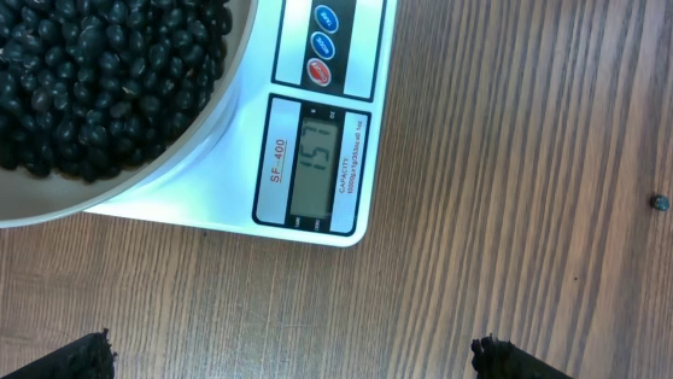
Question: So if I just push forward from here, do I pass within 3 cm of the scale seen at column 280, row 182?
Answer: yep

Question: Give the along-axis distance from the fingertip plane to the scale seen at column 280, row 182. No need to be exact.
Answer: 5 in

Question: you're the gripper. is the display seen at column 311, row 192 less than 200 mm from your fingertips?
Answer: yep

